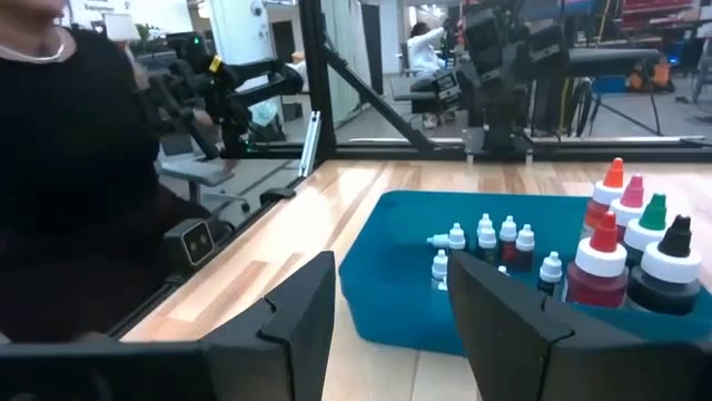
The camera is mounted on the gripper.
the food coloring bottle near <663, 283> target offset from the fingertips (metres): right by 0.18, down by 0.07, forward by 0.10
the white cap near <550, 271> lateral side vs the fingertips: right
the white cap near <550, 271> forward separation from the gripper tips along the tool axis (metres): 0.18
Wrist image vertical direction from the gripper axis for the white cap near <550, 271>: down
